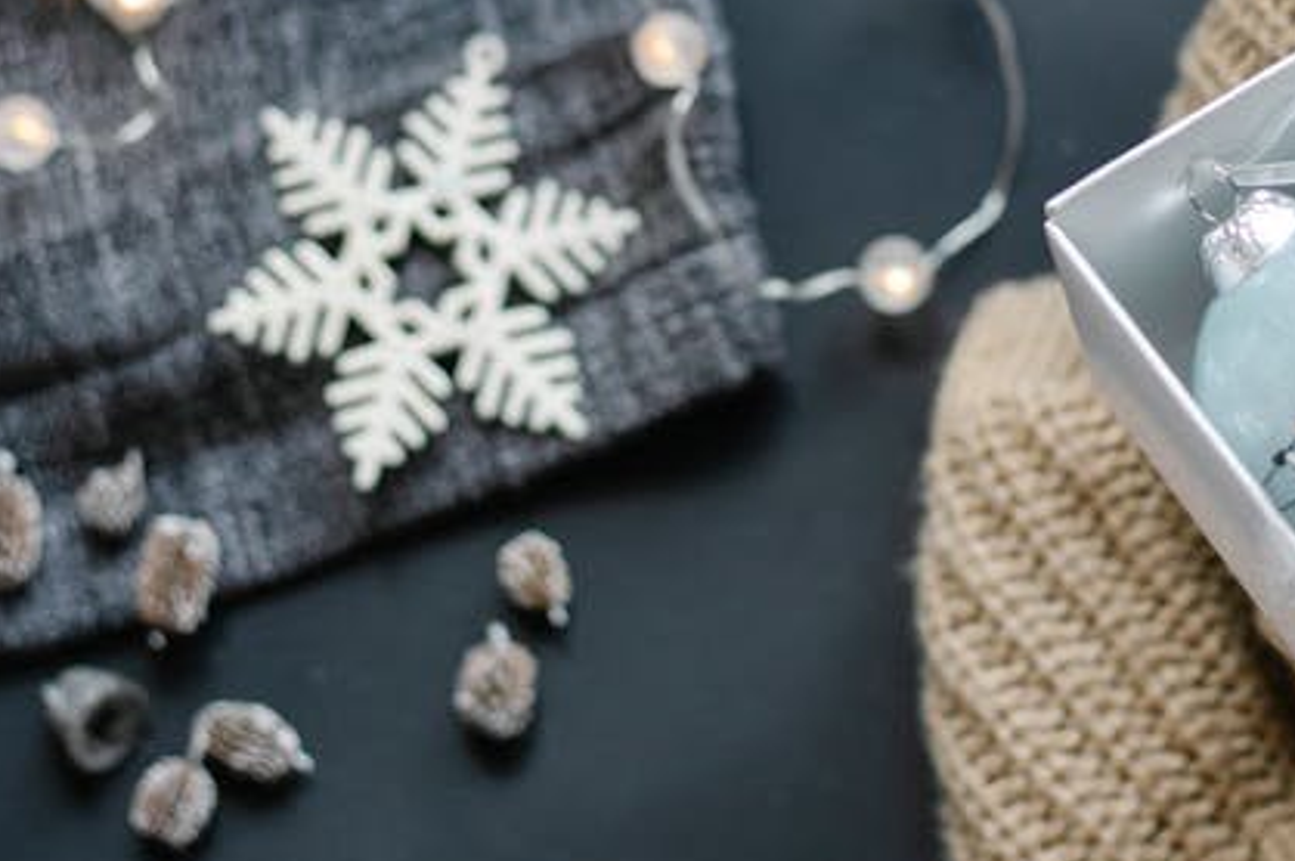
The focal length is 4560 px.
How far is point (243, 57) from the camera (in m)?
1.121
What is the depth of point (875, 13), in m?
1.136
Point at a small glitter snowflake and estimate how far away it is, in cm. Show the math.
Position in the image: (432, 215)
Endpoints: (425, 447), (466, 44)
Span in the image = √((466 − 425)² + (447 − 44)²) = 405 px
Actual span ≈ 9.7 cm
Depth = focal length × actual span / span in the image = 4560 × 9.7 / 405 = 109.2 cm
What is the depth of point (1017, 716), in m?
1.001
